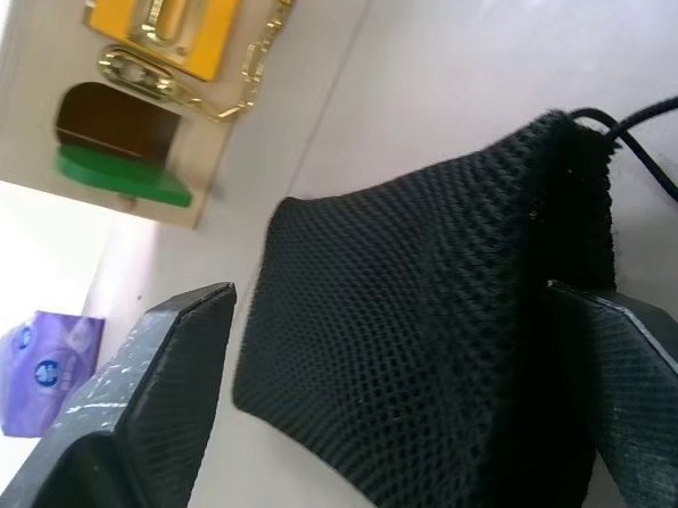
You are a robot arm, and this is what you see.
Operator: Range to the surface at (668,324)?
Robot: 6.7 cm from the camera.
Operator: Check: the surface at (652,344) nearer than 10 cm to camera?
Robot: yep
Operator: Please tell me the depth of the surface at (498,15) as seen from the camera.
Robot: I'd say 13.7 cm.
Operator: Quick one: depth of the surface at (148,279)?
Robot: I'd estimate 37.3 cm.
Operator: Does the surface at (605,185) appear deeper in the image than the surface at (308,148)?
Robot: nope
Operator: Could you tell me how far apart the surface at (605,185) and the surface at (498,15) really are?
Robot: 7.2 cm or so.
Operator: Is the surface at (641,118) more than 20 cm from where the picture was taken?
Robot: nope
